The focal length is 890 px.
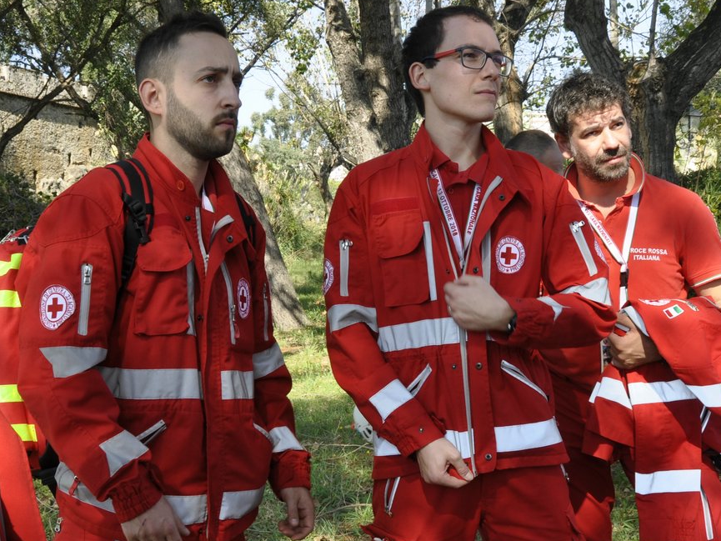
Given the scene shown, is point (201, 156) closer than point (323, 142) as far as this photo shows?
Yes

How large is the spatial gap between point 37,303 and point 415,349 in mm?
1157

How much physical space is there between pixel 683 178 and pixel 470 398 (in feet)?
41.1

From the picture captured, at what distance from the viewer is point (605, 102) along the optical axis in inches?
140

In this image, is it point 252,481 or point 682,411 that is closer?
point 252,481

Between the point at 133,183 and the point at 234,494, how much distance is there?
973mm

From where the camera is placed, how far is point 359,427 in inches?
119

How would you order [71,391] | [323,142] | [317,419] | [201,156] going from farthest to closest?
1. [323,142]
2. [317,419]
3. [201,156]
4. [71,391]

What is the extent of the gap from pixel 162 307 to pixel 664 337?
1.76 metres

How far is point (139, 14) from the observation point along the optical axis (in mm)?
17161

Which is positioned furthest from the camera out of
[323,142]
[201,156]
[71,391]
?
[323,142]

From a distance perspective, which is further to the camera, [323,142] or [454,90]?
[323,142]

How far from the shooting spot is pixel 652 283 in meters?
3.40

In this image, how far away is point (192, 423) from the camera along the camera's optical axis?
100 inches

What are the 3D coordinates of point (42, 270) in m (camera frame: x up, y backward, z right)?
(0.00, -2.48, -0.88)

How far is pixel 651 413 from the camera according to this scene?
3254mm

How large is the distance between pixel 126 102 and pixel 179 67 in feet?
50.7

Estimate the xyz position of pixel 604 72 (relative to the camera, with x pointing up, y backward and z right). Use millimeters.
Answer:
(1570, -7061, 1943)

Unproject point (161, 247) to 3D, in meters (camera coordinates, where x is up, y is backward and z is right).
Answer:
(0.06, -2.57, -0.58)

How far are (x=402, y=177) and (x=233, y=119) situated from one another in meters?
0.60

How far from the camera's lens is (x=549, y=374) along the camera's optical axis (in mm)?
3309

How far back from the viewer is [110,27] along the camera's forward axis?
1652 cm

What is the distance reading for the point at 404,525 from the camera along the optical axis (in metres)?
2.78
